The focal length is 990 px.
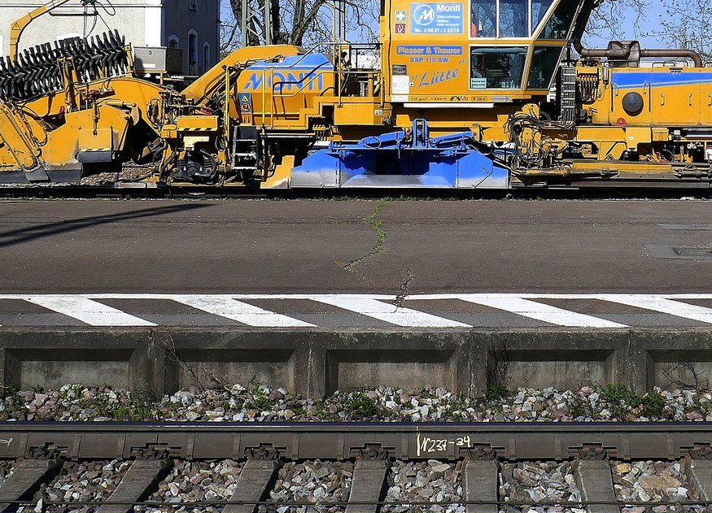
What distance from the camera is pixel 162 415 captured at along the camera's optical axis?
6791 millimetres

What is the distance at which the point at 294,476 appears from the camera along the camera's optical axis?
595 cm

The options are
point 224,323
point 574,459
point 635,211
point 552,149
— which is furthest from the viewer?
point 552,149

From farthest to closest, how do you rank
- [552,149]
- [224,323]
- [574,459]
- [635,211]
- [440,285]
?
[552,149] → [635,211] → [440,285] → [224,323] → [574,459]

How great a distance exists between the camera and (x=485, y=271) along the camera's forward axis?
373 inches

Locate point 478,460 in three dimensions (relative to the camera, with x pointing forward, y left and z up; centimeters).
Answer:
(599, -74, -122)

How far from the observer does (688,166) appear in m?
16.3

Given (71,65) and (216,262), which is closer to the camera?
(216,262)

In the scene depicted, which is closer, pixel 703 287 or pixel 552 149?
pixel 703 287

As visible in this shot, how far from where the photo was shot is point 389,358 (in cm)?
705

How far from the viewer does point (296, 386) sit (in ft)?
23.0

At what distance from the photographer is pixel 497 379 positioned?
695 centimetres

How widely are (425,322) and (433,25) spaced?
10.2 metres

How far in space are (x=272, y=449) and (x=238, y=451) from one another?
208 millimetres

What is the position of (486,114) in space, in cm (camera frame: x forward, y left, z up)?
(1705, -225, 246)

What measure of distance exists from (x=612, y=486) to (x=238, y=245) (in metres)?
6.39

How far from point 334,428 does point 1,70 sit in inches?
566

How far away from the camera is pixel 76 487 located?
590cm

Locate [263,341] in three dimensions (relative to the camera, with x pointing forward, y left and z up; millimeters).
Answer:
(6997, 648, -596)

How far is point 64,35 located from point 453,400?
2908 cm

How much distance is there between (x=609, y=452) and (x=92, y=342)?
3.60 meters

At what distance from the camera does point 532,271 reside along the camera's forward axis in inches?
372
